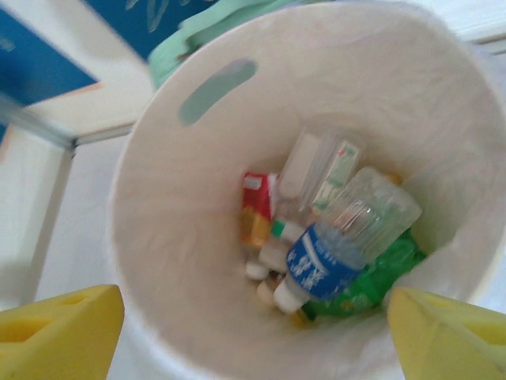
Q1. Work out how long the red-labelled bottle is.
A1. Approximately 87 millimeters.

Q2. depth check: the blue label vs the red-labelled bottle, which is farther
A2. The red-labelled bottle is the farther one.

